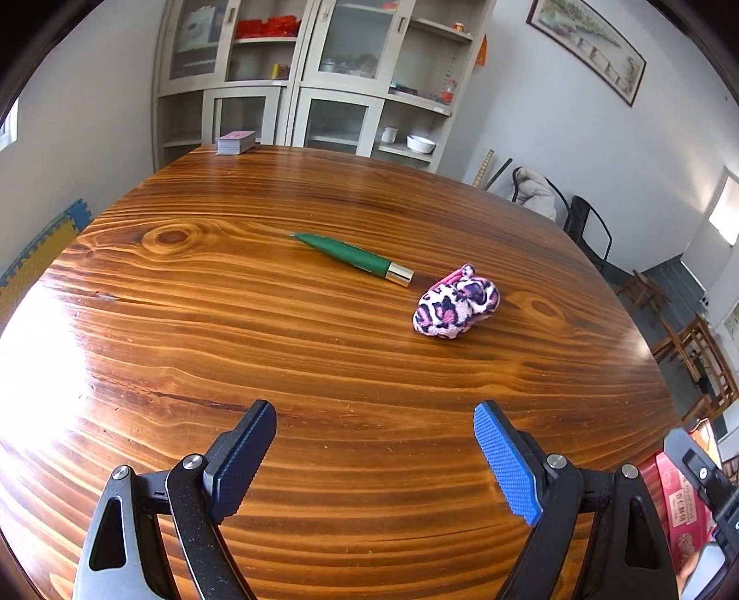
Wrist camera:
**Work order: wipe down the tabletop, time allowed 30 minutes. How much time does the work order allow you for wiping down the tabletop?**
30 minutes

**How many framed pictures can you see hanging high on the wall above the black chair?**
There is one framed picture there.

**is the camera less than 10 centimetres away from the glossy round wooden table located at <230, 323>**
No.

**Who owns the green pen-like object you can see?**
I can't tell from the photo.

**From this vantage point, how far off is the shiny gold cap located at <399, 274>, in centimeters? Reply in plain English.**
From the viewpoint of this photo, the shiny gold cap located at <399, 274> is 26.5 centimetres away.

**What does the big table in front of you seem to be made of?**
It seems to be made of varnished wood.

